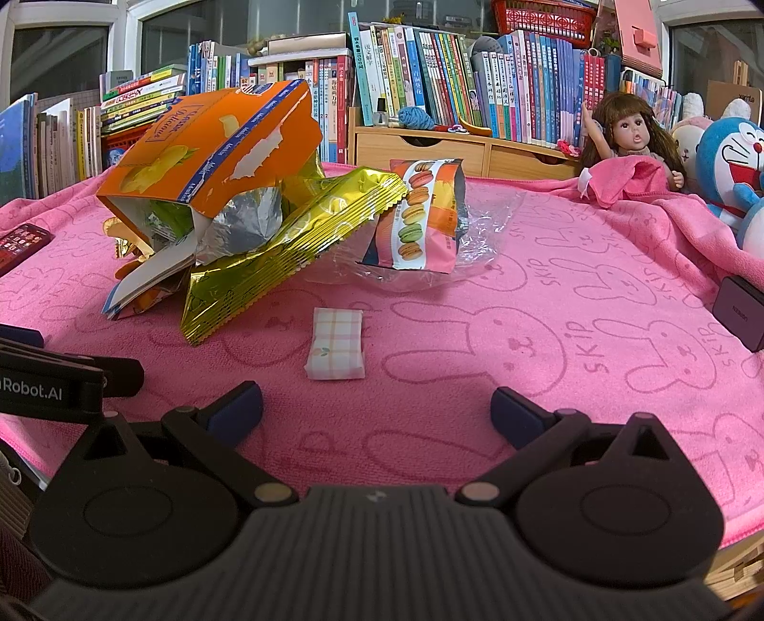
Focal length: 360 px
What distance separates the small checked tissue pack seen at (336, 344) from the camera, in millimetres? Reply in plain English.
Along the camera's viewing axis, the small checked tissue pack seen at (336, 344) is 166 millimetres out.
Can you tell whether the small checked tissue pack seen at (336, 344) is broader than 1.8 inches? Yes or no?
no
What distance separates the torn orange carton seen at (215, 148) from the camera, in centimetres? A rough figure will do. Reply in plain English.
In this image, the depth of the torn orange carton seen at (215, 148) is roughly 16 centimetres.
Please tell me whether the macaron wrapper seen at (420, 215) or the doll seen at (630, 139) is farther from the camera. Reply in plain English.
Comparing the doll seen at (630, 139) and the macaron wrapper seen at (420, 215), the more distant object is the doll.
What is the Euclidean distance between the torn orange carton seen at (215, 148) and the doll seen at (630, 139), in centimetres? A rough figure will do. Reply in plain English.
The actual distance between the torn orange carton seen at (215, 148) and the doll seen at (630, 139) is close to 59 centimetres.
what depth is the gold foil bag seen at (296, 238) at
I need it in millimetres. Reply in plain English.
Relative to the camera, the gold foil bag seen at (296, 238) sits at a depth of 170 millimetres.
